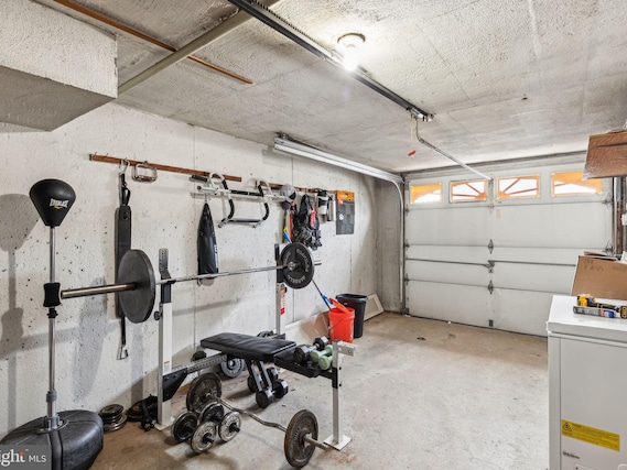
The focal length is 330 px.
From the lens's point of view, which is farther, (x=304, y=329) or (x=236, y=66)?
(x=304, y=329)

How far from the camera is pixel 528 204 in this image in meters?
4.45

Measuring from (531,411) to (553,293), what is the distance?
2.28 m

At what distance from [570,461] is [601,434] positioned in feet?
0.68

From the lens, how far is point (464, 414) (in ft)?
8.32

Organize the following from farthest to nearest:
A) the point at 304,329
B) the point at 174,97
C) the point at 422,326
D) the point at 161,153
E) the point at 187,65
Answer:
the point at 422,326, the point at 304,329, the point at 161,153, the point at 174,97, the point at 187,65

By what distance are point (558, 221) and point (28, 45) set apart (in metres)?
5.26

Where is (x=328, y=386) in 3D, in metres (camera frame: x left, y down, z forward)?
(-0.15, 1.41, 3.07)

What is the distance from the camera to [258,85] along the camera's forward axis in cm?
223

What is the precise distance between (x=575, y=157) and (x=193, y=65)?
458 centimetres

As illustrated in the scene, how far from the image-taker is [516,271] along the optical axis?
14.9 ft

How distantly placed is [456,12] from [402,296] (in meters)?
4.70

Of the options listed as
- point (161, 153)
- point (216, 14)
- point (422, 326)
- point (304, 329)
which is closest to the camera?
point (216, 14)

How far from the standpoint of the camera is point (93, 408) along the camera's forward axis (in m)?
2.49

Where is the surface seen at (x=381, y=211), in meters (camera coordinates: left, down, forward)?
(-1.23, -0.41, 5.85)

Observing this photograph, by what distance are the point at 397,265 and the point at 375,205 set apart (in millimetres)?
1134

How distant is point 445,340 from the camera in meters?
4.25

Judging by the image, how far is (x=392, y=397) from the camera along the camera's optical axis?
9.22 feet

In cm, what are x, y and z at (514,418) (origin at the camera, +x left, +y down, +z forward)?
(-153, 140, 246)

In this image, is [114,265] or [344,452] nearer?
[344,452]

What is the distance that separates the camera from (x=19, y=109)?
73.3 inches

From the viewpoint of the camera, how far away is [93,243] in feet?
8.20

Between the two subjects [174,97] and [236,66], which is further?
[174,97]
